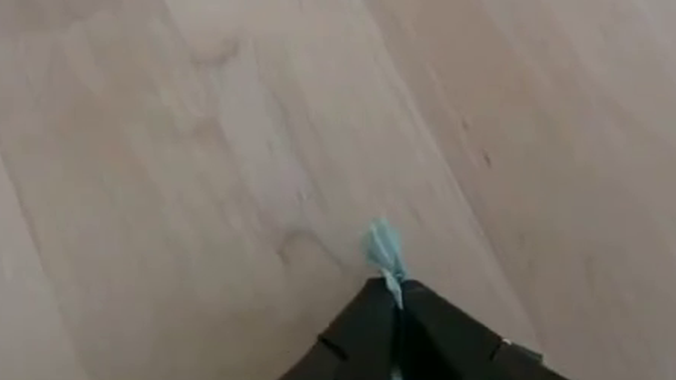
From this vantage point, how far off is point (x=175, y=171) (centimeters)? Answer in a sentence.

From where the picture was taken, point (x=175, y=171) is about 11.8 centimeters away.

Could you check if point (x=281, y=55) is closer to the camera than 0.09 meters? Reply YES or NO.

NO

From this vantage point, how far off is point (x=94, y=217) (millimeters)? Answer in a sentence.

Point (x=94, y=217) sits 114 millimeters from the camera.

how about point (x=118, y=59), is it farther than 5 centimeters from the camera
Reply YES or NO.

YES

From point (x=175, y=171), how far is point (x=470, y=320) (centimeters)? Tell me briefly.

Straight-line distance, point (x=175, y=171) to point (x=470, y=320): 7.6 centimeters.

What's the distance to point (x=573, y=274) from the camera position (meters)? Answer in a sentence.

The depth of point (x=573, y=274) is 0.121 meters.

